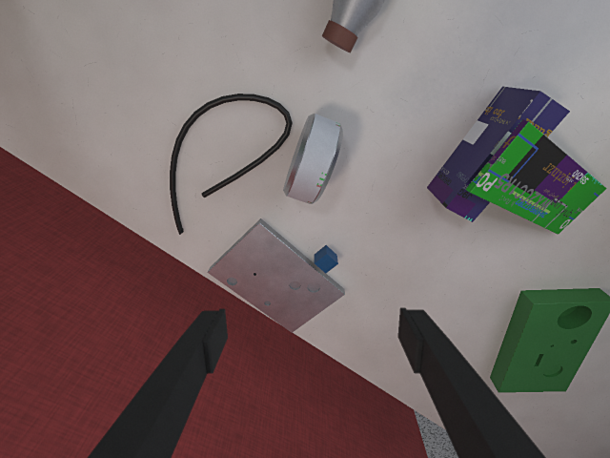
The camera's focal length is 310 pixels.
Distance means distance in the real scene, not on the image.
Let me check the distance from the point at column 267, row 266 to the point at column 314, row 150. 19.5 centimeters
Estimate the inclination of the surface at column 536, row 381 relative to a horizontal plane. 0 deg
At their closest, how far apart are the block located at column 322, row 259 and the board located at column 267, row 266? 1.0 centimeters
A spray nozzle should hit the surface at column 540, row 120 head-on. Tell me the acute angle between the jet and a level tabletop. 90 deg
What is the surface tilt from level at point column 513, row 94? 90 deg
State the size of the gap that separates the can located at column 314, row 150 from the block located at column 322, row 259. 8.6 centimeters
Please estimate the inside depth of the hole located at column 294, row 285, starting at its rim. 0.3 centimeters
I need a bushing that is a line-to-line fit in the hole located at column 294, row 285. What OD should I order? 1.5 centimeters
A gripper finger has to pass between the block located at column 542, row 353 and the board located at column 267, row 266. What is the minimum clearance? 25.2 centimeters
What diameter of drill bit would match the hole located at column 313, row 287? 1.8 centimeters
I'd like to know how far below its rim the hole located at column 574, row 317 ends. 2.3 centimeters
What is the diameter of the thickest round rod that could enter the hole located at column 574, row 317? 4.4 centimeters
